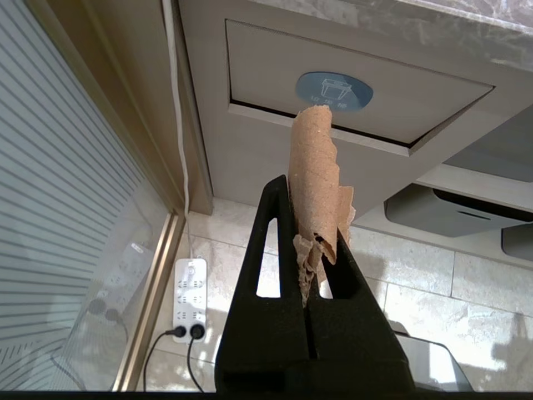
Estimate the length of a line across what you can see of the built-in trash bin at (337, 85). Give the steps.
Real size ≈ 30.1 cm
Edges: (227, 60), (456, 113)
Size in pixels = √((456 - 227)² + (113 - 60)²) = 235 px
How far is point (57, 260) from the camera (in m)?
0.455
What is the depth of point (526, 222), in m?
0.819
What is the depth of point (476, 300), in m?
1.105
